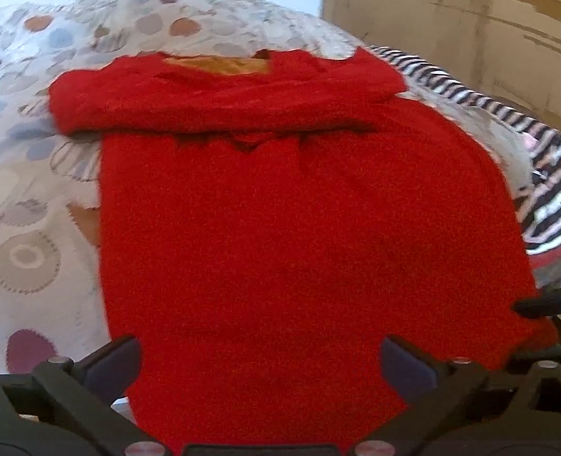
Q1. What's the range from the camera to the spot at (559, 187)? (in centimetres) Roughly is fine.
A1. 60

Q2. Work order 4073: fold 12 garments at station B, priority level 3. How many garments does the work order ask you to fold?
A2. 12 garments

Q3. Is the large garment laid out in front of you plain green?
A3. No, it's red.

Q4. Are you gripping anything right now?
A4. No, the gripper jaws at the bottom look open, with nothing clearly held between them.

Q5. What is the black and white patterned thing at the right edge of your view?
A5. Striped fabric

